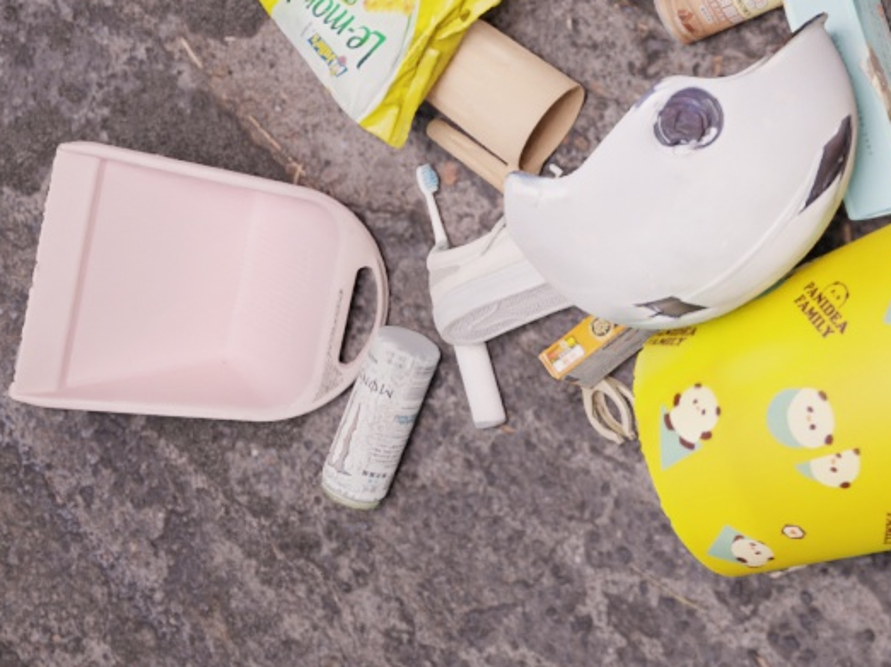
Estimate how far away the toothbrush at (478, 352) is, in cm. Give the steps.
Edge pixels: (416, 170), (491, 429)
Actual span parallel to the image plane ~ 22.3 cm
Apparent span = sqrt((491 - 416)**2 + (429 - 170)**2) = 270 px
Focal length ~ 1570 px
Distance = focal length * actual span / apparent span = 1570 * 22.3 / 270 = 129.7 cm
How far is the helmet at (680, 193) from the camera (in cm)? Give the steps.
Edge pixels: (532, 266), (847, 71)
Actual span parallel to the image plane ~ 24.8 cm
Apparent span = sqrt((847 - 532)**2 + (266 - 71)**2) = 370 px
Distance = focal length * actual span / apparent span = 1570 * 24.8 / 370 = 105.2 cm
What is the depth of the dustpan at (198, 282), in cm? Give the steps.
Edge pixels: (36, 255), (384, 323)
Actual span parallel to the image plane ~ 29.1 cm
Apparent span = sqrt((384 - 36)**2 + (323 - 255)**2) = 355 px
Distance = focal length * actual span / apparent span = 1570 * 29.1 / 355 = 128.7 cm
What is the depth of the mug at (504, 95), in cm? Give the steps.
Edge pixels: (442, 71), (558, 148)
Actual span parallel to the image plane ~ 11.1 cm
Apparent span = sqrt((558 - 442)**2 + (148 - 71)**2) = 139 px
Distance = focal length * actual span / apparent span = 1570 * 11.1 / 139 = 125.4 cm
